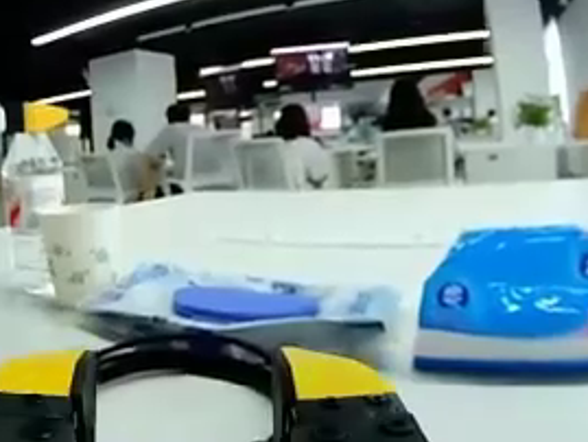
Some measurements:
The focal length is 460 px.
**Question:** How far away does the surface at 337,77 sit from the point where this was shot? Round it. Don't use digits.
**Answer:** Three hundred sixty-eight centimetres.

**Question:** Please tell me the depth of the surface at 477,421 as seen from the camera. Round it. Don't use digits.
**Answer:** Twenty centimetres.

**Question:** How far apart are the surface at 558,145 and the surface at 455,12 in real space, point to point? Round it. Don't use digits.
**Answer:** Two hundred eighty-four centimetres.

**Question:** Estimate the camera's range to the surface at 455,12. Round it. Don't use digits.
**Answer:** Five hundred fourteen centimetres.

**Question:** I'm checking: the surface at 353,289 further than 18 centimetres from the camera? Write 1 for yes and 0 for no.
**Answer:** 1

